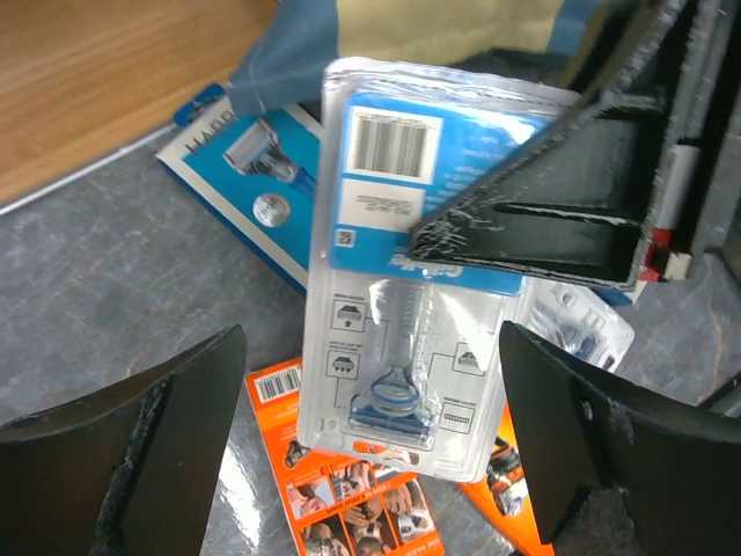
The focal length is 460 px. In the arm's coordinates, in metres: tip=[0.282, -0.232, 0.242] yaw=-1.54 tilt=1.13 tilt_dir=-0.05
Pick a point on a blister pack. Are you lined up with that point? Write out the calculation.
Blister pack: pixel (402, 381)
Going straight down, the gripper lands at: (349, 353)
Offset right in the image ≈ 0.025 m
Offset up in the image ≈ -0.013 m
Image right, in the arm's axes = (cos(yaw), sin(yaw)) = (cos(-1.54), sin(-1.54)) = (0.031, -1.000)
Image up, in the arm's axes = (-sin(yaw), cos(yaw)) = (1.000, 0.031)
Move = offset right · image right + offset up · image up = 0.025 · (0.031, -1.000) + (-0.013) · (1.000, 0.031) = (-0.012, -0.025) m
New position = tip + move = (0.282, -0.232) + (-0.012, -0.025) = (0.270, -0.257) m
Distance to move = √((-0.012)² + (-0.025)²) = 0.028 m
Lined up (within 0.02 m)? 0.028 ≥ 0.02, so no
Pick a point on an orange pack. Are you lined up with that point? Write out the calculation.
Orange pack: pixel (351, 506)
Going straight down, the gripper lands at: (349, 353)
Offset right in the image ≈ 0.018 m
Offset up in the image ≈ -0.099 m
Image right, in the arm's axes = (cos(yaw), sin(yaw)) = (cos(-1.54), sin(-1.54)) = (0.031, -1.000)
Image up, in the arm's axes = (-sin(yaw), cos(yaw)) = (1.000, 0.031)
Move = offset right · image right + offset up · image up = 0.018 · (0.031, -1.000) + (-0.099) · (1.000, 0.031) = (-0.098, -0.021) m
New position = tip + move = (0.282, -0.232) + (-0.098, -0.021) = (0.184, -0.253) m
Distance to move = √((-0.098)² + (-0.021)²) = 0.100 m
Lined up (within 0.02 m)? 0.100 ≥ 0.02, so no
